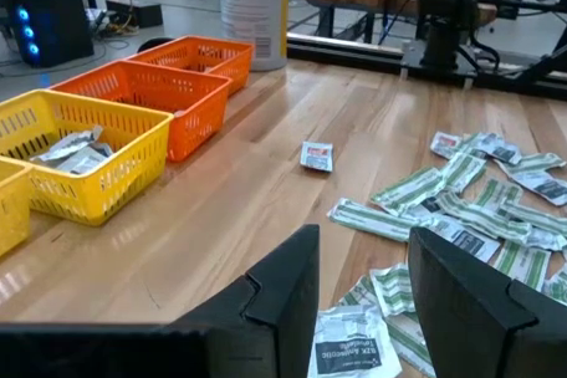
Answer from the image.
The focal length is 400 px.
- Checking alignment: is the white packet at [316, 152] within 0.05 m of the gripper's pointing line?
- no
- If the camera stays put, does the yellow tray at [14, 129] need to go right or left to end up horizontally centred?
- right
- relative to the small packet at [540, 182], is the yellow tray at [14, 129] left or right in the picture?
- left
